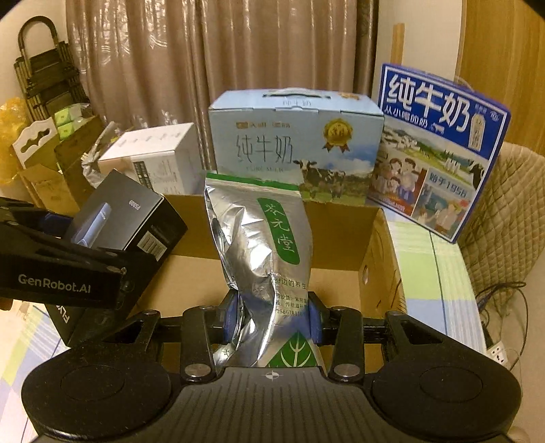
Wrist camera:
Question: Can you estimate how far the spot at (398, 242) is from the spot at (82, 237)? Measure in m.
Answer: 0.448

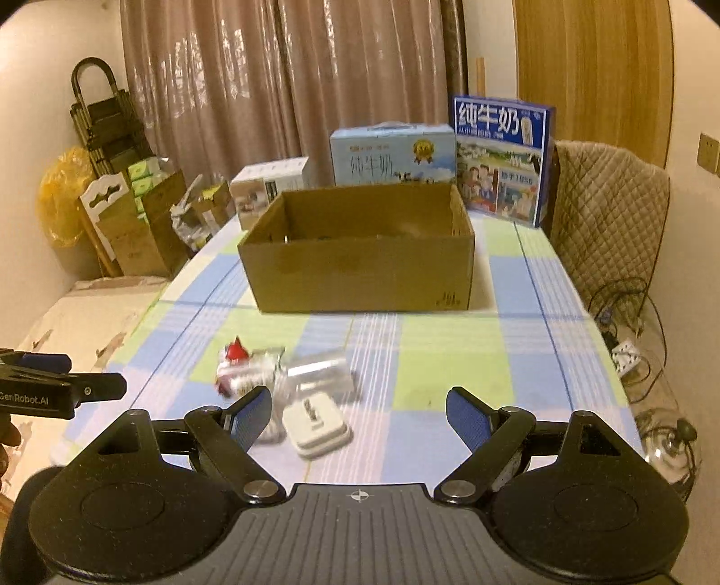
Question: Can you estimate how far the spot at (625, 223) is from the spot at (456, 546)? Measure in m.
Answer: 0.990

